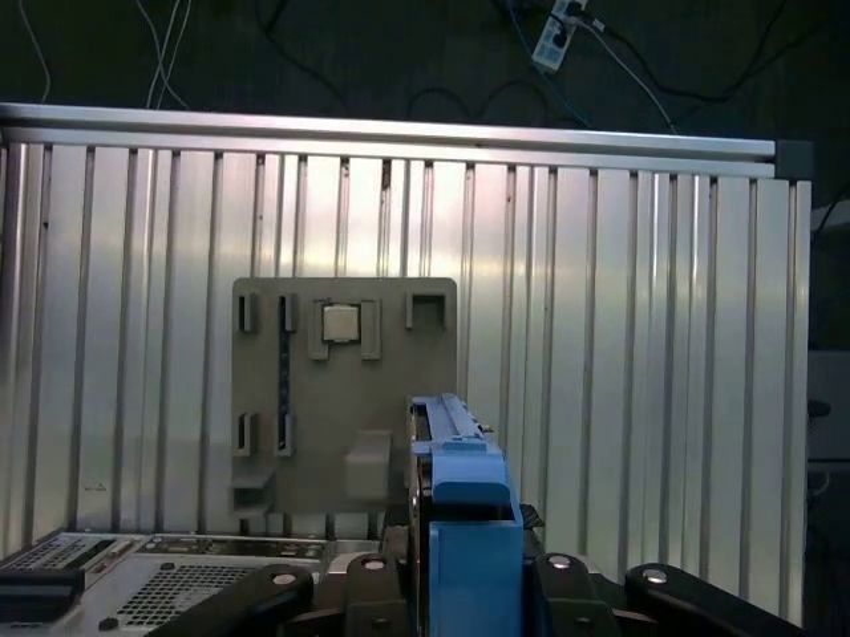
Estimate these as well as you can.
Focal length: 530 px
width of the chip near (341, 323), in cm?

approx. 3.2 centimeters

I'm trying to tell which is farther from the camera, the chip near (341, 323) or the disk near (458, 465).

the chip

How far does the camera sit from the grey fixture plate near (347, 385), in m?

approx. 0.487 meters

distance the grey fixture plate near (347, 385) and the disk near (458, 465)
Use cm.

approx. 37.4 centimeters

